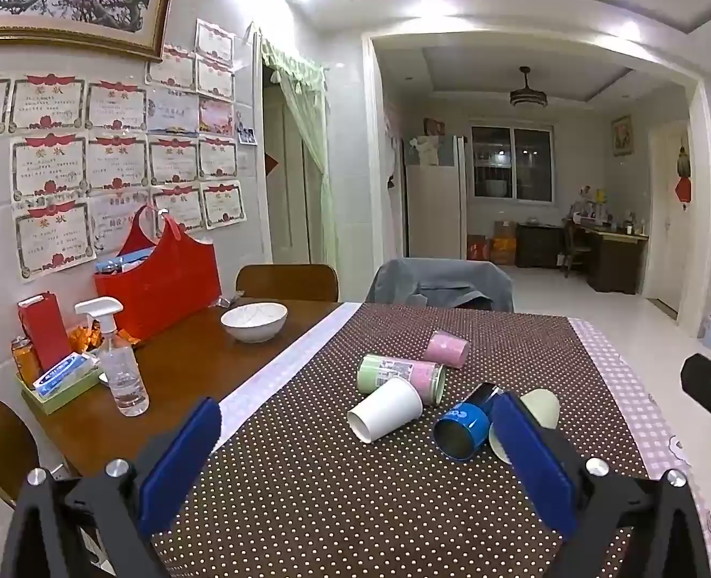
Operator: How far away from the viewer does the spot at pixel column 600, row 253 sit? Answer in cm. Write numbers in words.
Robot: three hundred twelve centimetres
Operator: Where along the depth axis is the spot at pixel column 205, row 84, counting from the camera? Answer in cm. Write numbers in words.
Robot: one hundred fourteen centimetres
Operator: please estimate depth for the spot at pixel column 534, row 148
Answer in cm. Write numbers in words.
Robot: four hundred twenty-five centimetres
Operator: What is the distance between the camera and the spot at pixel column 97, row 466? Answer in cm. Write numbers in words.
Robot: thirty-two centimetres
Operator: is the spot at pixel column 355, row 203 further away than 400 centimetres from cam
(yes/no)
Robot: no
